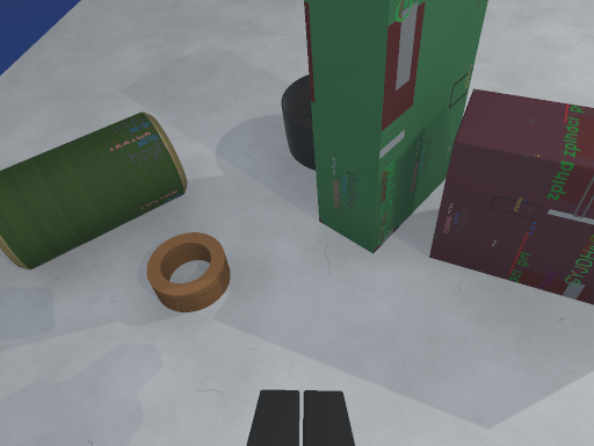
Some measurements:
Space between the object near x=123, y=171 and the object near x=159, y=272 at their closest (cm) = 4
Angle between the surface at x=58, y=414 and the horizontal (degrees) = 0
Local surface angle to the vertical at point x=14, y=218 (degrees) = 39
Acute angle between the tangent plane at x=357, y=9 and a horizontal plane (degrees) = 90
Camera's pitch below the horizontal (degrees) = 48
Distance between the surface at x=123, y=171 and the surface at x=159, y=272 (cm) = 7
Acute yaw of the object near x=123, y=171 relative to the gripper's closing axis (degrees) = 36
